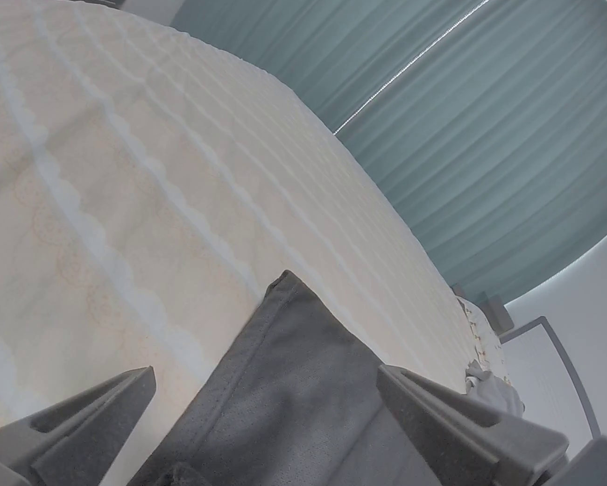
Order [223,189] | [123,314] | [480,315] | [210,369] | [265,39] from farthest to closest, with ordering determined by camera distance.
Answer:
1. [265,39]
2. [480,315]
3. [223,189]
4. [210,369]
5. [123,314]

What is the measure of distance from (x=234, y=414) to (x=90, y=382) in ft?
0.250

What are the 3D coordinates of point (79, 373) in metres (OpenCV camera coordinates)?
(-0.096, 0.058, 0.069)

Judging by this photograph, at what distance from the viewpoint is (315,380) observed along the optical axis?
167 millimetres

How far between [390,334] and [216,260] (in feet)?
0.901

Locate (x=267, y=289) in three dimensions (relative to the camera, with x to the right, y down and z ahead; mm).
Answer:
(-29, 38, 192)

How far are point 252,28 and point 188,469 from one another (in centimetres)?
205.2

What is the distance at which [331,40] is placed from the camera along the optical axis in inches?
50.04

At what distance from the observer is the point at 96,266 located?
0.100 metres

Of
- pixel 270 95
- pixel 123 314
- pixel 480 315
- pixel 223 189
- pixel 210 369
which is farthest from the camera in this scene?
pixel 480 315

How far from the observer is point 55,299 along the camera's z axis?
0.076 meters

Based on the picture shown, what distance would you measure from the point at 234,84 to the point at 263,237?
18.19 inches

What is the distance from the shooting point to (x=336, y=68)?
4.387 ft

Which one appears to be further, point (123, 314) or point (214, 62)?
point (214, 62)

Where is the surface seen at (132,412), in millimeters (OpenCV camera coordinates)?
(-59, 61, 61)

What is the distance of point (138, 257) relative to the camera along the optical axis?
12.3 cm

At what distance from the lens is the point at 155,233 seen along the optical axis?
0.141 metres

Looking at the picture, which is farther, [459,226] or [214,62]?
[459,226]

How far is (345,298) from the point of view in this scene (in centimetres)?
28.5

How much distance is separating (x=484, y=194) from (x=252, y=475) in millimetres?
1792

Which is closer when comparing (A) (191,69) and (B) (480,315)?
(A) (191,69)

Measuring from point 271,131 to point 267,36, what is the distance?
4.864 ft

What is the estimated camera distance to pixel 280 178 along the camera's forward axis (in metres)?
0.342
